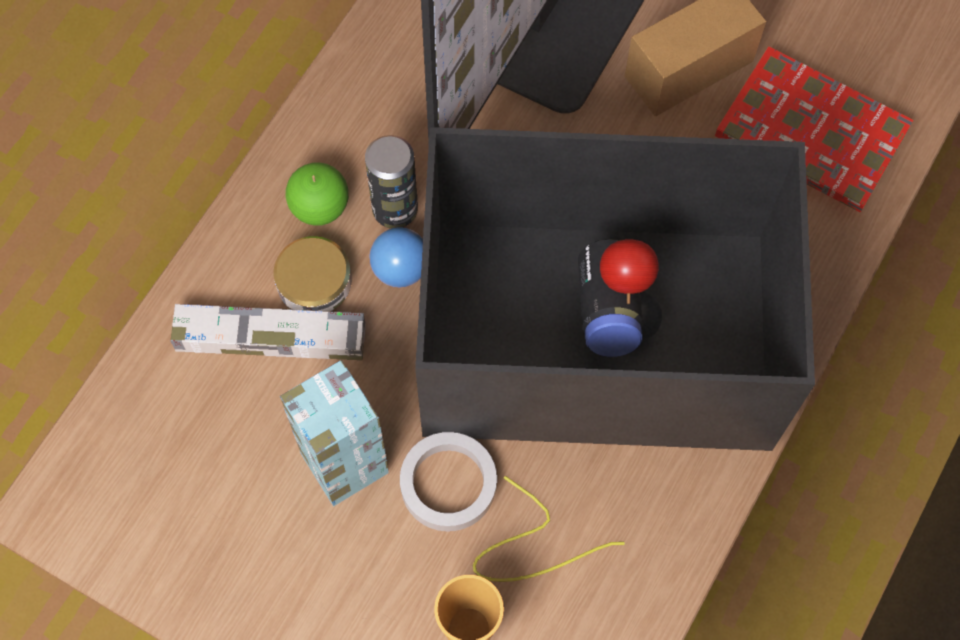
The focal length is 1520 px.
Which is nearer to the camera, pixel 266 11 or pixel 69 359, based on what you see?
pixel 69 359

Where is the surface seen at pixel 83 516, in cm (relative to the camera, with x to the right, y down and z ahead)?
(-42.2, 20.9, 161.7)

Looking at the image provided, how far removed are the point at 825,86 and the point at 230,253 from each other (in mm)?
723

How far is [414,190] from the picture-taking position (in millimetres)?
1685

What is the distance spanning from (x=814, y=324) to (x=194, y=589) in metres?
0.736

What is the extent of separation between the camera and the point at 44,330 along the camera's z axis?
8.468 feet

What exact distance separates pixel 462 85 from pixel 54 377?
1243 millimetres

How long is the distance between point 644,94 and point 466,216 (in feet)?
0.873

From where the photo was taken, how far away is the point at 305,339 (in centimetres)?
165.6

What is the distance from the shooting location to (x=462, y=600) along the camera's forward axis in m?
1.550

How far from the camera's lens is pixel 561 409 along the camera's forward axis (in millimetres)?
1545

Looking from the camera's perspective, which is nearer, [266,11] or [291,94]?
[291,94]

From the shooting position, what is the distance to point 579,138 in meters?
1.539

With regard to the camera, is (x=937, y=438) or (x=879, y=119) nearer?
(x=879, y=119)

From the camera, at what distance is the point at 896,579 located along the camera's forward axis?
236.5cm

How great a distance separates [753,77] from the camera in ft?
5.900

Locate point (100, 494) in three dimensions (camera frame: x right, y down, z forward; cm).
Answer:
(-40.6, 18.7, 162.6)
